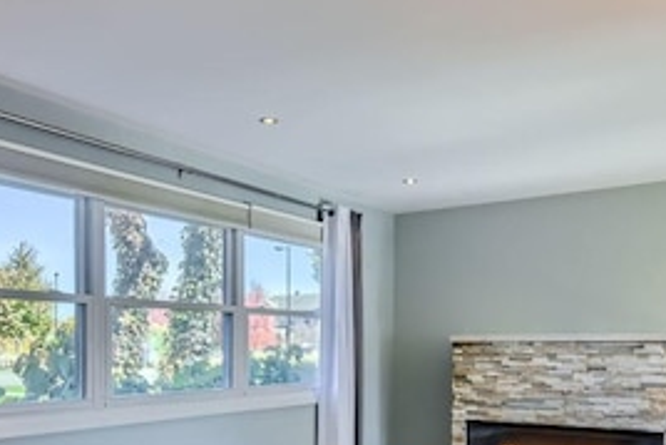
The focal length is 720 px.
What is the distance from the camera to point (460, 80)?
3.84 m

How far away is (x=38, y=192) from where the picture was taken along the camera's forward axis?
411 centimetres

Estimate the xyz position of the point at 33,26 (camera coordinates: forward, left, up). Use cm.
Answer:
(319, 129, 82)

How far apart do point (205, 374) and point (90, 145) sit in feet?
6.00

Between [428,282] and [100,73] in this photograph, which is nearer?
[100,73]

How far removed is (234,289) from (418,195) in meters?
2.10

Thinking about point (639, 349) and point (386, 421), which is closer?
point (639, 349)

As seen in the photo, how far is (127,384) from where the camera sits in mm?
4494

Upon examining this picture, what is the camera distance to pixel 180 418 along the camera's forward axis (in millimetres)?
4766

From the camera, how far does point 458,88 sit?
395 cm

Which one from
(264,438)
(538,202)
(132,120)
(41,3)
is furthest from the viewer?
(538,202)

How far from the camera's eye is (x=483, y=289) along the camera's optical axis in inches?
274

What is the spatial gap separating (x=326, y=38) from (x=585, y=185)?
372 cm

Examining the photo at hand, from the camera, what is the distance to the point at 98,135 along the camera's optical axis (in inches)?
173

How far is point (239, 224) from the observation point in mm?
5484

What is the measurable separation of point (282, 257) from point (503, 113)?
237 cm

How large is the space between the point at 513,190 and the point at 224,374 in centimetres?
301

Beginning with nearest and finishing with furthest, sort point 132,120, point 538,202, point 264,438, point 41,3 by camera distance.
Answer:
point 41,3 < point 132,120 < point 264,438 < point 538,202

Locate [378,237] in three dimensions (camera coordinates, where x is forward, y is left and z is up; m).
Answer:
(7.37, -0.45, -0.18)

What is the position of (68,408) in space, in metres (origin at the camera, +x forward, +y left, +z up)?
(4.07, 1.56, -1.10)

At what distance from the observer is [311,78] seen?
381 centimetres

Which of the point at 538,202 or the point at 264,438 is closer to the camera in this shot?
the point at 264,438

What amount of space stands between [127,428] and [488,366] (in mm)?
3401
